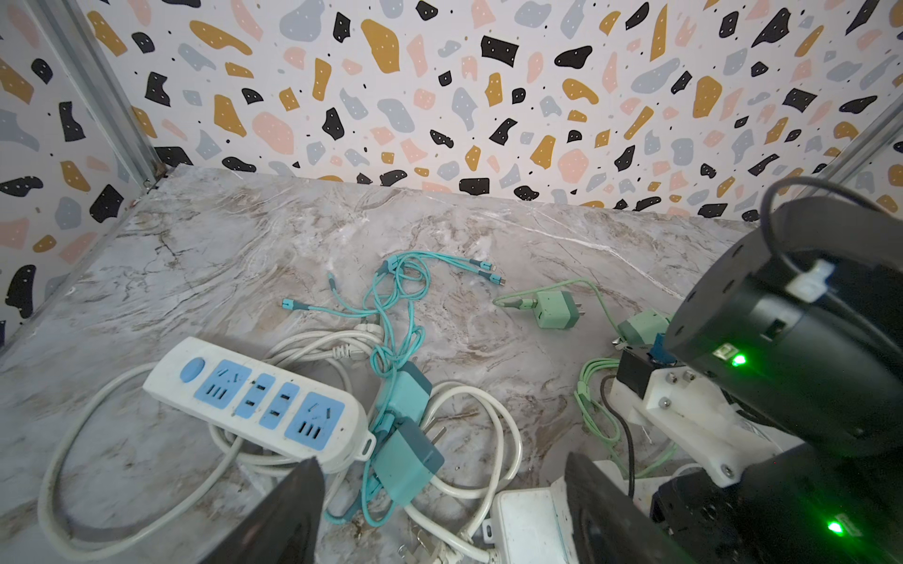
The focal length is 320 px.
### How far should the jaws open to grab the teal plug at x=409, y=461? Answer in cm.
4.4

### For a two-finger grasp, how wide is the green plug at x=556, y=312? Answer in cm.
5.2

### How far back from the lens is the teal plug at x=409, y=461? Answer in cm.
24.1

